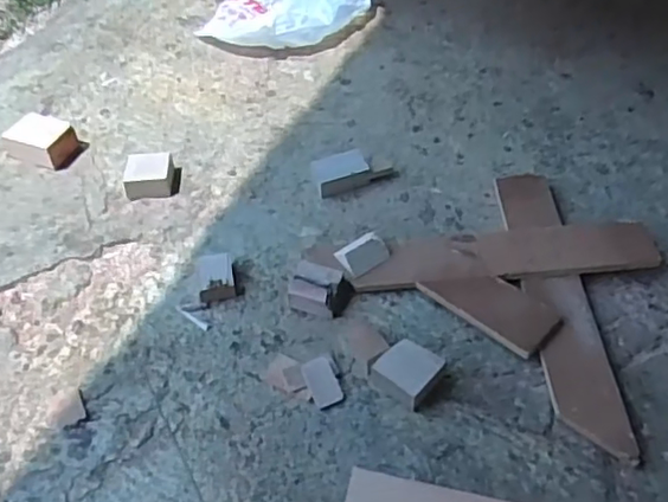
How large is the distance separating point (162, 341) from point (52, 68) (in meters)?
0.549

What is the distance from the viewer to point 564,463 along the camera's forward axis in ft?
2.071

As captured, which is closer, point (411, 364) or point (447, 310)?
point (411, 364)

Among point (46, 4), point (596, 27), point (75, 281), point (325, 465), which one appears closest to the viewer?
point (325, 465)

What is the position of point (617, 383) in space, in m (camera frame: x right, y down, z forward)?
(0.274, 0.128, 0.676)

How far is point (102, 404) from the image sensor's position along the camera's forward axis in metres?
0.688

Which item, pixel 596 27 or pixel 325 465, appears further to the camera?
pixel 596 27

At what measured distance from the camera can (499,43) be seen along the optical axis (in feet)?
3.440

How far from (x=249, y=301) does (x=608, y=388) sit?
1.225 ft

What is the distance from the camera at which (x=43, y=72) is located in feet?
3.439

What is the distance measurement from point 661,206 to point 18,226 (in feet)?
2.526

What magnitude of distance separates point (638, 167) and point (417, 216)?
0.294m

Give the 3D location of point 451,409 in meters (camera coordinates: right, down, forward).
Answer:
(0.113, 0.152, 0.673)

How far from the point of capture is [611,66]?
1005 millimetres

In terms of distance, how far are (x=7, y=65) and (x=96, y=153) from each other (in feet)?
1.023

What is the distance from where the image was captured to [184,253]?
0.811 m

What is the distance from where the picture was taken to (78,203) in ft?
2.832

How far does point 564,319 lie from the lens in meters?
0.710

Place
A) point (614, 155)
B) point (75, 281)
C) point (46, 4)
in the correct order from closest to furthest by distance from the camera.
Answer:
point (75, 281), point (614, 155), point (46, 4)

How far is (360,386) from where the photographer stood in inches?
27.10

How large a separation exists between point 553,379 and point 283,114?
0.508 metres

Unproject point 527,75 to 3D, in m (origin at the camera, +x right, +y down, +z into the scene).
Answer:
(0.276, -0.251, 0.997)

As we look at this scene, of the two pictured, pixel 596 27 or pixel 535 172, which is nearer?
pixel 535 172
